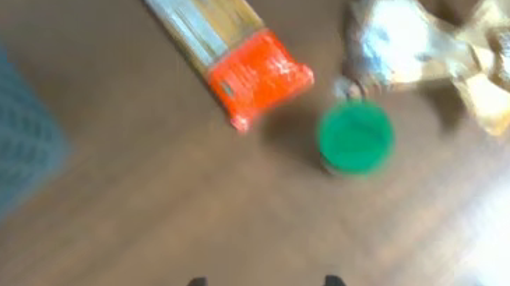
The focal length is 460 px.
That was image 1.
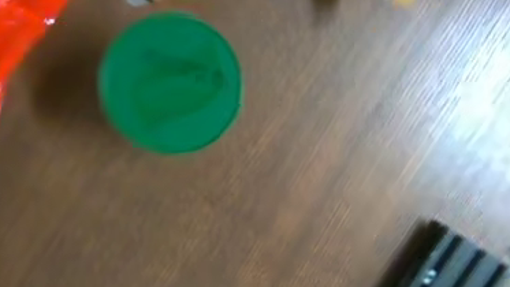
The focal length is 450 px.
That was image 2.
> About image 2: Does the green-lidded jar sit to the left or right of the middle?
left
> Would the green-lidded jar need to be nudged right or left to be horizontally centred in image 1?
left
